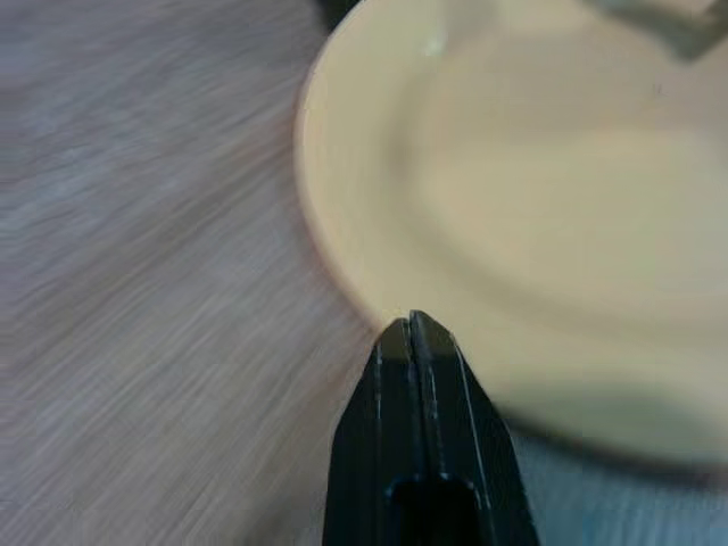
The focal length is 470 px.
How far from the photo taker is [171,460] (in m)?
0.110

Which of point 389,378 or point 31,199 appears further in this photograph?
point 31,199

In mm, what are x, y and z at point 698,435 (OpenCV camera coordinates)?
(66, 32, 91)

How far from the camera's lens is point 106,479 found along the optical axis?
0.355 ft

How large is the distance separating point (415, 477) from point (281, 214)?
0.333 feet

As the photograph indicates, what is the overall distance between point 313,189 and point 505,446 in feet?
0.295

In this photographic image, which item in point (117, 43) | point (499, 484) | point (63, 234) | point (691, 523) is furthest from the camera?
point (117, 43)

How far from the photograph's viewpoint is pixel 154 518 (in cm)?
10.4

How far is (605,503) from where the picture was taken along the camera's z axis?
92 mm

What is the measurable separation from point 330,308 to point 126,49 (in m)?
0.168

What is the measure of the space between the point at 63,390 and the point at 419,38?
16.7cm

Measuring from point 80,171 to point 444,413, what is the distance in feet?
0.527

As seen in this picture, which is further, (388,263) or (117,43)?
(117,43)

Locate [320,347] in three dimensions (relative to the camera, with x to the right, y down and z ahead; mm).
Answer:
(-12, 20, 122)

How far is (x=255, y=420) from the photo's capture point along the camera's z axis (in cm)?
11.4

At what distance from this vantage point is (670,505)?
0.297 feet

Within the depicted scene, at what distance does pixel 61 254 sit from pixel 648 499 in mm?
168

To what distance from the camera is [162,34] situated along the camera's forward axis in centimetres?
21.3

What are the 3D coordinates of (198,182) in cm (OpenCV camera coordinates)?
(-5.8, -3.0, 15.8)

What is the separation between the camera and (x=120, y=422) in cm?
11.5

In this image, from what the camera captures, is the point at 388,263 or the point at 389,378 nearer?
the point at 389,378

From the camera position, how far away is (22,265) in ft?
0.466

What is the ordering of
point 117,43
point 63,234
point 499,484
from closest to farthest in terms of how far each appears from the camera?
point 499,484 < point 63,234 < point 117,43
